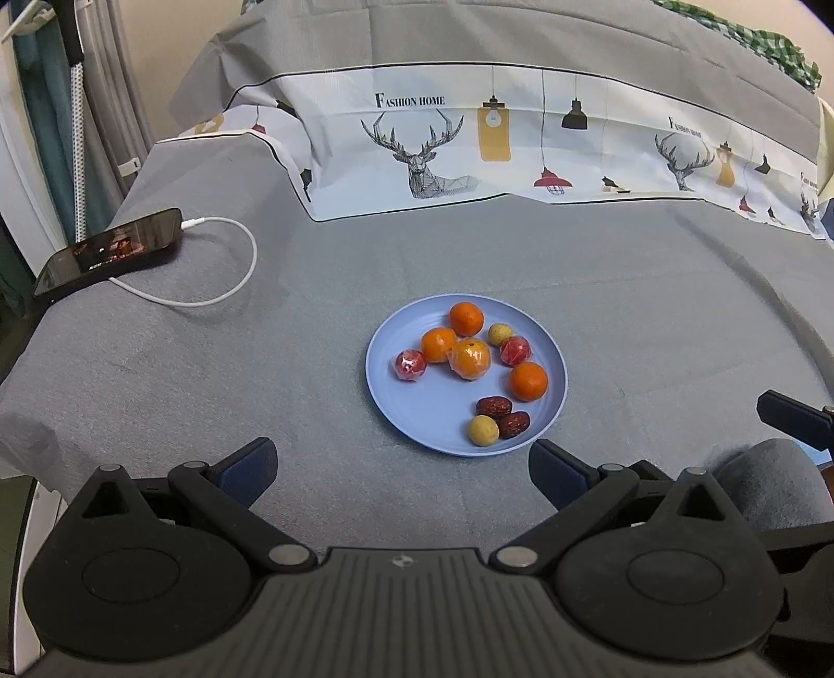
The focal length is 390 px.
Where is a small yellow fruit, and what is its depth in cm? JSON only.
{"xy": [482, 432], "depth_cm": 32.4}
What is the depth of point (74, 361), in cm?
20.6
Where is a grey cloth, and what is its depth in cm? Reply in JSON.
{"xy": [676, 309], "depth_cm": 44.8}
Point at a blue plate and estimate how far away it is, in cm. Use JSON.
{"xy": [432, 408], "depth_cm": 36.3}
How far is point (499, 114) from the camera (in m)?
0.62
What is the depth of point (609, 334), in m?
0.42
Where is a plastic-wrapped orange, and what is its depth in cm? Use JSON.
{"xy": [470, 359], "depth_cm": 36.2}
